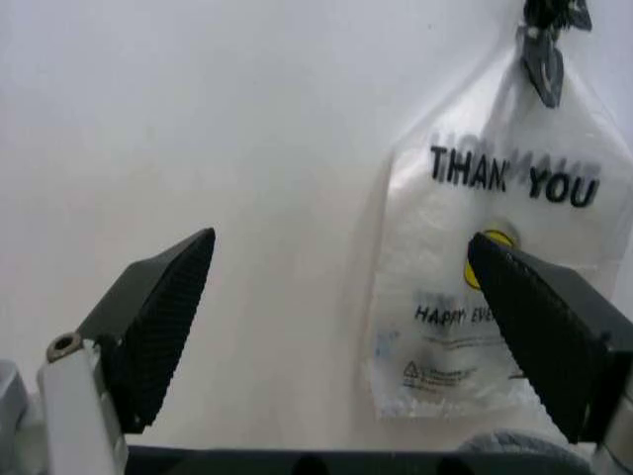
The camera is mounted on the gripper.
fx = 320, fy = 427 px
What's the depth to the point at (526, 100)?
38 centimeters
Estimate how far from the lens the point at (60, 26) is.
36 centimeters
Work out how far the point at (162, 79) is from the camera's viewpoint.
38 centimeters
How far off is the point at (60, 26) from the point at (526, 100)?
55 centimeters
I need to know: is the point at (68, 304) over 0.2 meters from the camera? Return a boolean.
true
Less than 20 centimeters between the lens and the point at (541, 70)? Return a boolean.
false
